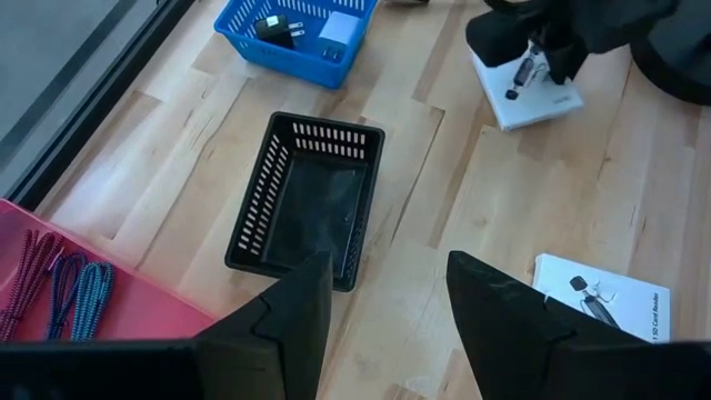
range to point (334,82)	40.3 centimeters.
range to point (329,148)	37.6 centimeters.
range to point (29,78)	150.2 centimeters.
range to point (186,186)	38.4 centimeters.
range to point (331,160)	38.7 centimeters.
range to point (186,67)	43.5 centimeters.
